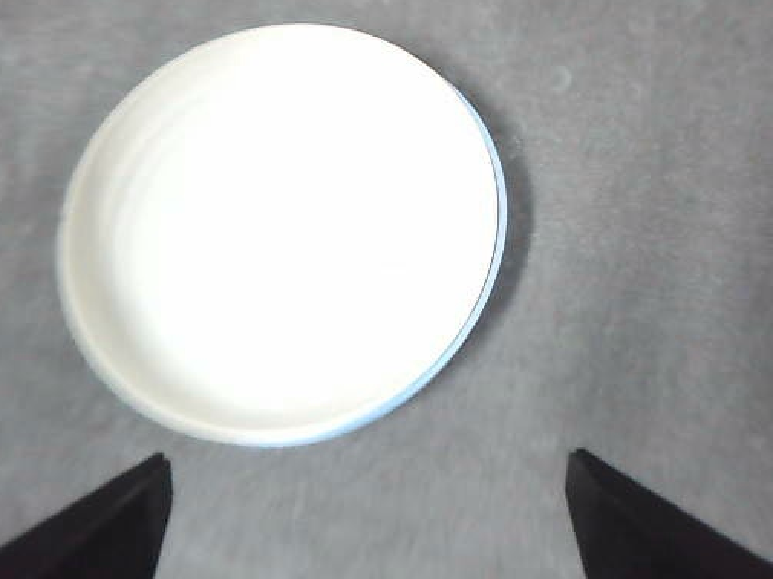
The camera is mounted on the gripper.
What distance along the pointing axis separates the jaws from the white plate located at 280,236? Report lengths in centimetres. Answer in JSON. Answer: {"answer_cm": 23.1}
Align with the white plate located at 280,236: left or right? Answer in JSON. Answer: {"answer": "left"}
